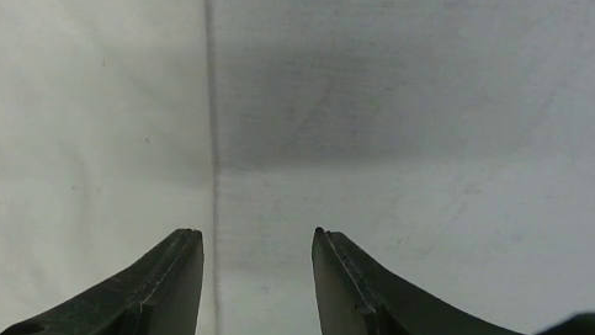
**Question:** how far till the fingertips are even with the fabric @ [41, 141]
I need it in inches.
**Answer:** Roughly 1.5 in

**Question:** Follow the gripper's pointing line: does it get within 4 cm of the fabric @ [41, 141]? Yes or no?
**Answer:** No

